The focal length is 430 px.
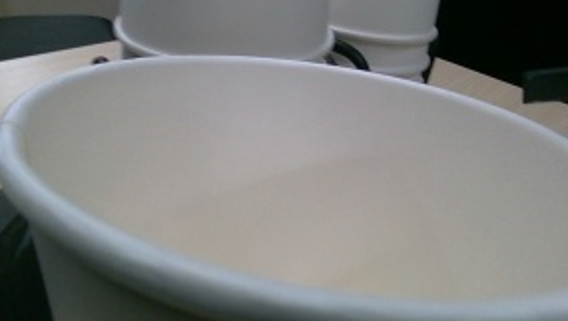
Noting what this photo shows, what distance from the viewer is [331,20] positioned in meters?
0.221

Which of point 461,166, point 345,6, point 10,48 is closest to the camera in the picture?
point 461,166

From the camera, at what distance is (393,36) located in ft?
0.726

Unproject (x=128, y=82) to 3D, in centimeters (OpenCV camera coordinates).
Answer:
(-3.1, -1.6, 8.3)

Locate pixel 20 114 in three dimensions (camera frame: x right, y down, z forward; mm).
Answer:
(-40, -7, 61)

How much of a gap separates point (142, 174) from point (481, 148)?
0.225 ft

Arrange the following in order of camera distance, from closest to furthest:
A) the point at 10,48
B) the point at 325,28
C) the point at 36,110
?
the point at 36,110 < the point at 325,28 < the point at 10,48

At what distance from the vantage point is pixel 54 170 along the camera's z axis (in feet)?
0.226

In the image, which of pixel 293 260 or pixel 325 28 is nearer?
pixel 293 260

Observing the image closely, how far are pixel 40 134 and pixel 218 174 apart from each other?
0.043 meters

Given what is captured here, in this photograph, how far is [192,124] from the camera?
3.73 inches

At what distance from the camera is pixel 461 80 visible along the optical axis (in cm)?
55.3

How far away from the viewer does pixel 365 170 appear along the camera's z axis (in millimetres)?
102

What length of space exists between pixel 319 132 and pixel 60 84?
0.057 meters

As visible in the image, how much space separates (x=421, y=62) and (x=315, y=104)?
16.2 centimetres

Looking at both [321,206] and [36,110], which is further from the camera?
[321,206]

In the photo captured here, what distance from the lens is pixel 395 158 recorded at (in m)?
0.098

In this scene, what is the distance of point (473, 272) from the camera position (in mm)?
85

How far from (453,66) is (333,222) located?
0.546 meters

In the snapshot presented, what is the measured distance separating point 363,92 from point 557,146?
0.122 feet

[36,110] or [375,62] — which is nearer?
[36,110]

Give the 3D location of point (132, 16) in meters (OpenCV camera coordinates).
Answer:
(-0.054, -0.051, 0.147)

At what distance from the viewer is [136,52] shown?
0.148 m
